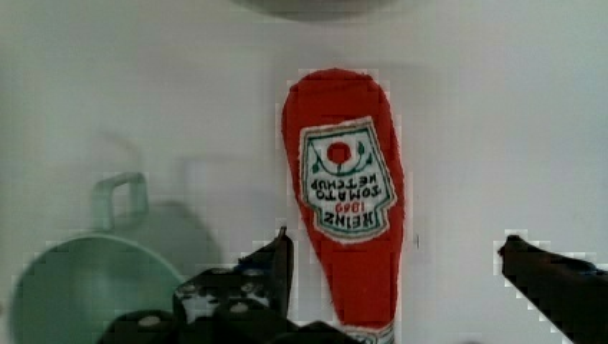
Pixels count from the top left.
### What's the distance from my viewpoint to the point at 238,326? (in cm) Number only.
9.3

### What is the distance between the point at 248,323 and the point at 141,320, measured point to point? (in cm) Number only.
2.3

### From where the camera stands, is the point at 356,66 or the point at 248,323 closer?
point at 248,323

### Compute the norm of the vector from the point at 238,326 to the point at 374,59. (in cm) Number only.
23.5

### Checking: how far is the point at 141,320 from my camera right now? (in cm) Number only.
9.4

